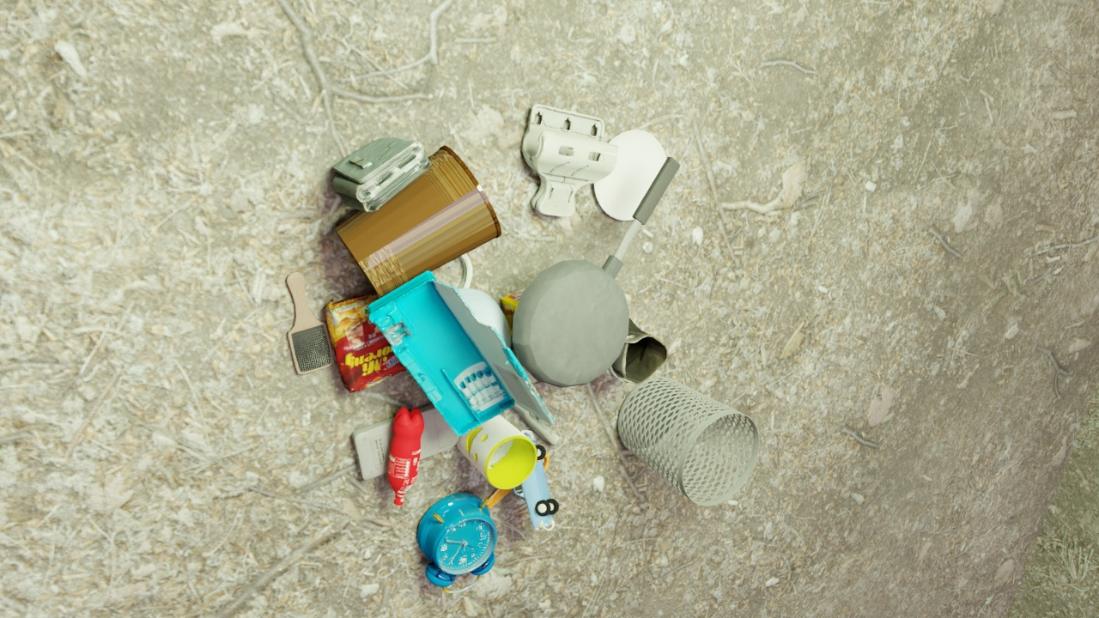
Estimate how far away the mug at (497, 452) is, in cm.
114.4
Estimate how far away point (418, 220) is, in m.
0.907
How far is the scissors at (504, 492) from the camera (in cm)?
124.1
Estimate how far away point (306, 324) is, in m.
0.984
